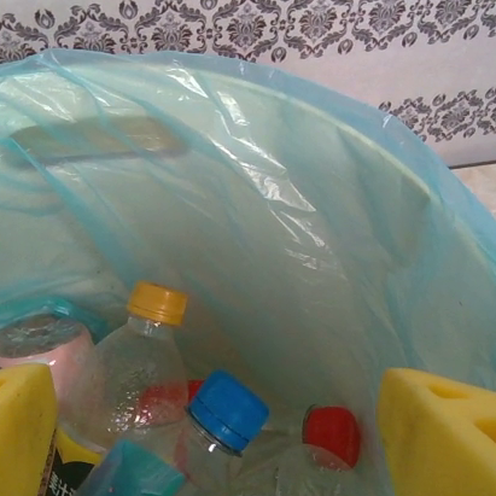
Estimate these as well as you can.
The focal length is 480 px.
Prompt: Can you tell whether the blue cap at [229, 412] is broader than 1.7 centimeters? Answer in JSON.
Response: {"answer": true}

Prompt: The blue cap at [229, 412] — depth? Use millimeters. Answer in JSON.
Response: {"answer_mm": 196}

